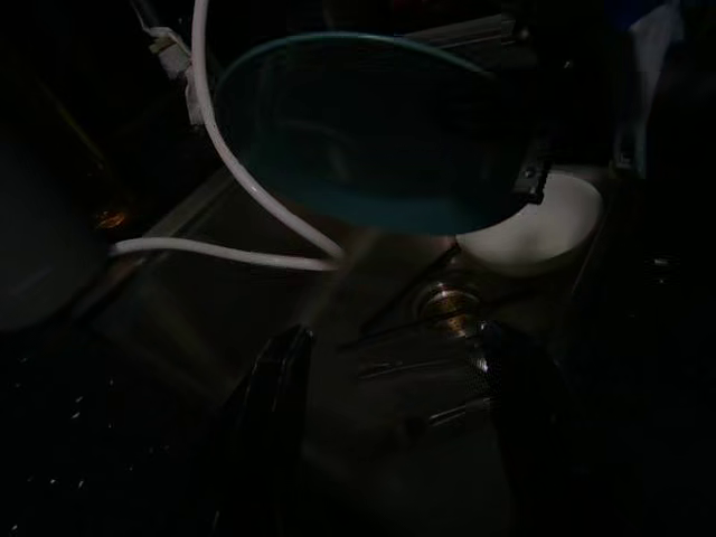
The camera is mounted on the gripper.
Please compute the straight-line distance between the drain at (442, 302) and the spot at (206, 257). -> about 0.26 m
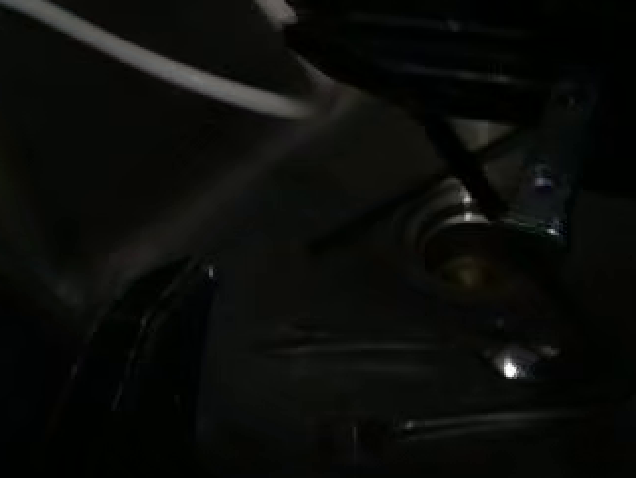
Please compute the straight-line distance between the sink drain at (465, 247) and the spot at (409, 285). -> about 0.04 m
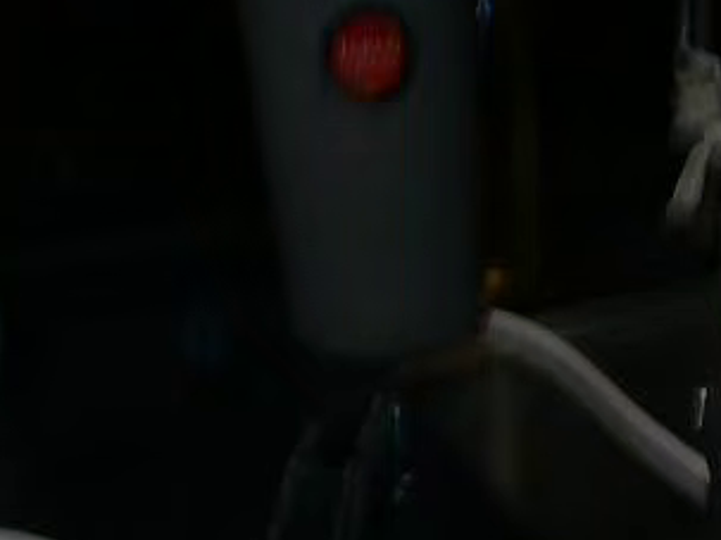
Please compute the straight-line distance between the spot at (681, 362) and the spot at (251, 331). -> about 0.27 m
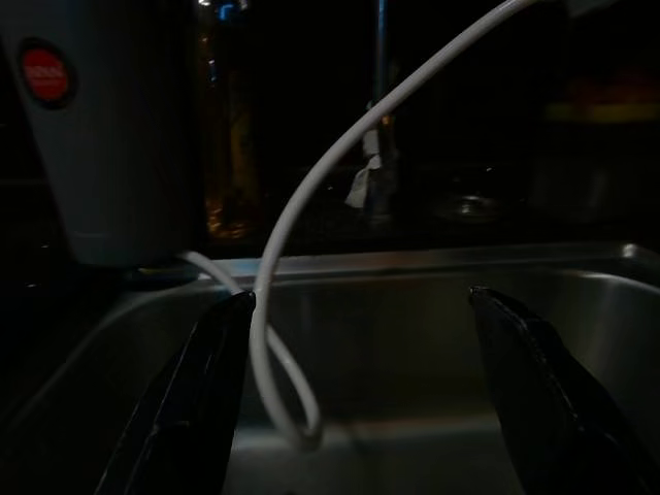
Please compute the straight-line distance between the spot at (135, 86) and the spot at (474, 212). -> about 0.35 m
